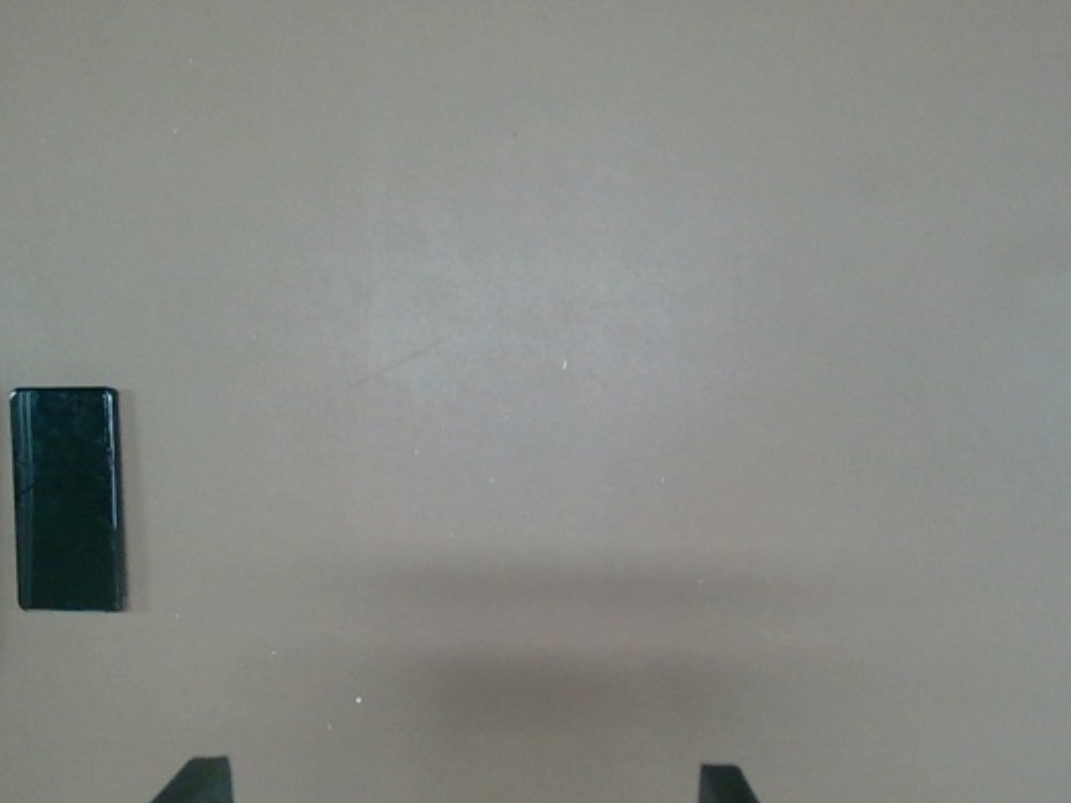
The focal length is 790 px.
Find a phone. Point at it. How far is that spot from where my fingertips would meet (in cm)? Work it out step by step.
Where the fingertips would meet: at (474, 781), depth ≈ 16.4 cm
Phone: at (64, 428), depth ≈ 54.7 cm
Ahead = object depth − fingertip depth = 54.7 − 16.4 = 38.3 cm
Right of the fingertips ≈ -31.1 cm
Down from the fingertips ≈ -10.5 cm
Distance = √(ahead² + right² + down²) = √(38.3² + (-31.1)² + (-10.5)²) = 50.4 cm
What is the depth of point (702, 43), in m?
0.52
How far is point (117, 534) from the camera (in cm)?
55.5
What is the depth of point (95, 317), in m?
0.55
